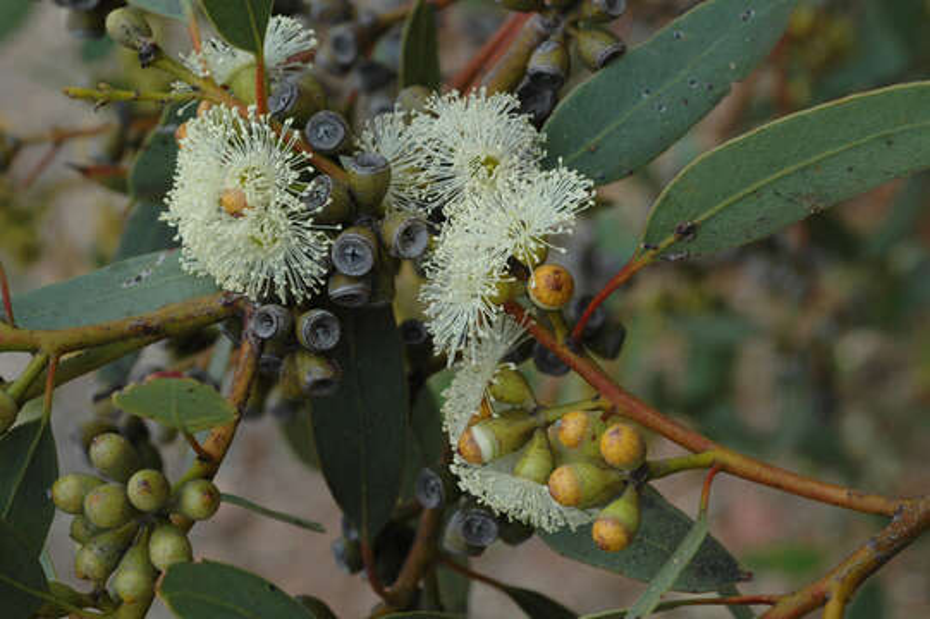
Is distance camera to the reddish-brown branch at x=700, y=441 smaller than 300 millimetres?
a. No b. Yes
b
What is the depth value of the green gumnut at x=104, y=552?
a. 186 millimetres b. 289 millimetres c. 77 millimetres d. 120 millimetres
a
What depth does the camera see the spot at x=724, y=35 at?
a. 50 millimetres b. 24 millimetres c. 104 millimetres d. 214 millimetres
d
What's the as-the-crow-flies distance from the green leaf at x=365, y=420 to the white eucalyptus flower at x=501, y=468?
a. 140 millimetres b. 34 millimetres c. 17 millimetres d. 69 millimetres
b
